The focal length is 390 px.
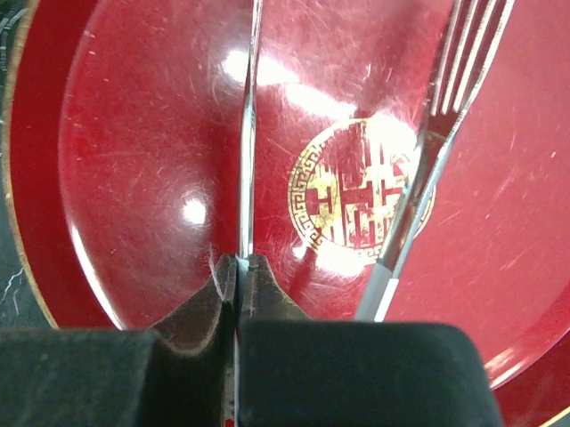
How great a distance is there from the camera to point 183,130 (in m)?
0.171

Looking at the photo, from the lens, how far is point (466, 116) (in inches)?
7.07

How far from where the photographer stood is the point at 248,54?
166mm

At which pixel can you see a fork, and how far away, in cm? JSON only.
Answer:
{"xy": [420, 169], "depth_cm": 18.5}

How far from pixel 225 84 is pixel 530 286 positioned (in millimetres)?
186

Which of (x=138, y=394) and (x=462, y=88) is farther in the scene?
(x=462, y=88)

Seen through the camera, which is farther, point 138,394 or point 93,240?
point 93,240

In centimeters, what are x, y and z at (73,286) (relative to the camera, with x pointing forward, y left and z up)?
(17.6, 10.0, -3.4)

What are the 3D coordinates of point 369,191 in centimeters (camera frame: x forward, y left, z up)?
(18.6, -4.0, 1.0)

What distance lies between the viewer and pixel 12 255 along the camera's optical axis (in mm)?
182

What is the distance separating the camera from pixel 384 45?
0.169 meters

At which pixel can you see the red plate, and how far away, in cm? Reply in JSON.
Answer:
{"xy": [135, 133], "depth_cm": 16.9}

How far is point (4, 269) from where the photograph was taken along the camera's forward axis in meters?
0.183

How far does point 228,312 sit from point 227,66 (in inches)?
4.55

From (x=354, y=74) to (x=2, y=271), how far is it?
19.4cm

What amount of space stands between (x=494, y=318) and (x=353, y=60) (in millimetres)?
154

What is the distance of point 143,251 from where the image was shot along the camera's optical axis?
18.4 cm

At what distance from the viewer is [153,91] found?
6.50 inches

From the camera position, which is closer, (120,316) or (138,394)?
(138,394)
